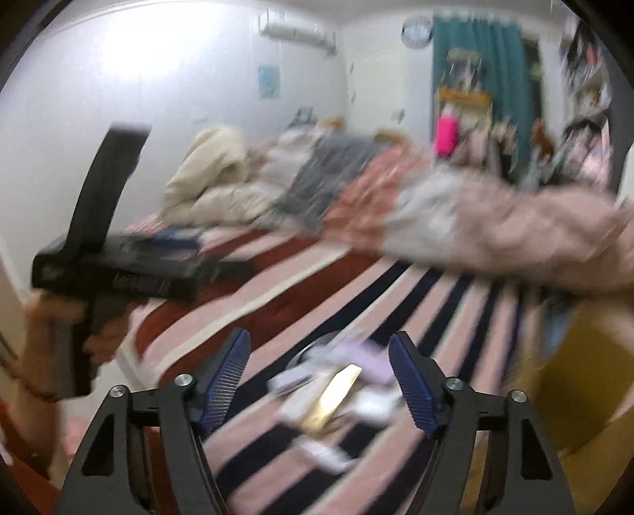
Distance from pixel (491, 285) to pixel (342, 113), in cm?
324.8
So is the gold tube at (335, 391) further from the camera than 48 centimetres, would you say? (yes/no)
No
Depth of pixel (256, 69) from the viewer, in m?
1.824
